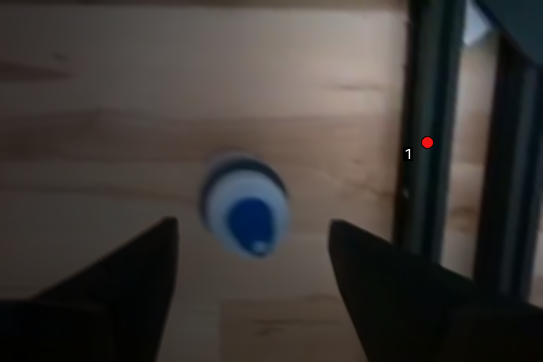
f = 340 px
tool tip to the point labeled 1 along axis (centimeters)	9
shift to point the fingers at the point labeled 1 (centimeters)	10 to the right and 1 up
